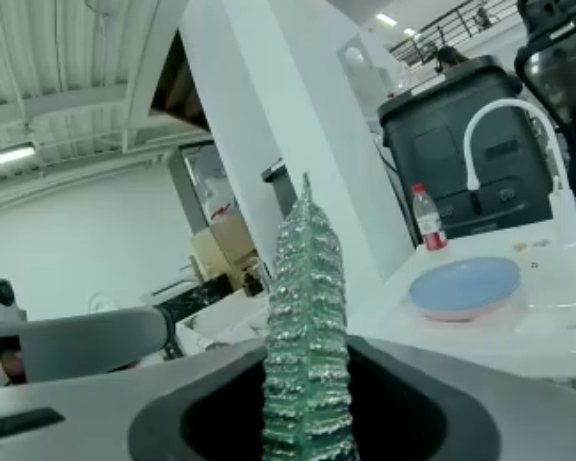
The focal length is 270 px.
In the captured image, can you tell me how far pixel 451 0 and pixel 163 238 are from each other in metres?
7.323

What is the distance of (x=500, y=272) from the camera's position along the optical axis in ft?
1.613

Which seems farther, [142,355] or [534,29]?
[534,29]

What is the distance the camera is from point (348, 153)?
758 millimetres

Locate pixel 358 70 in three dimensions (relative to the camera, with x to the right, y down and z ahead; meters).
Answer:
(0.569, -1.323, 1.917)

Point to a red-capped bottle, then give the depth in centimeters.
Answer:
(429, 218), 67.2 centimeters

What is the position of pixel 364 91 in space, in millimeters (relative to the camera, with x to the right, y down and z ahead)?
(618, -1150, 1966)

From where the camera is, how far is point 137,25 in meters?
1.650

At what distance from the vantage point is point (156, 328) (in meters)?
0.128

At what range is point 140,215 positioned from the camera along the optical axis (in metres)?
3.674

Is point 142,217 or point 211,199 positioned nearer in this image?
point 211,199

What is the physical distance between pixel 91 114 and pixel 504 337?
3769 mm

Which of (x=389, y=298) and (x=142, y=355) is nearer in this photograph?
(x=142, y=355)

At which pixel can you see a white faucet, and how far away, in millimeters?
[562, 204], 412 millimeters

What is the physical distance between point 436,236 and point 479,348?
0.371 metres

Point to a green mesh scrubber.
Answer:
[305, 369]

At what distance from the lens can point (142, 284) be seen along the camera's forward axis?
3527 mm

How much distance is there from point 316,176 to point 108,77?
2.647 m

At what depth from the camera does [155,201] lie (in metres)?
3.817

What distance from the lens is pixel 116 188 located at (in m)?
3.534
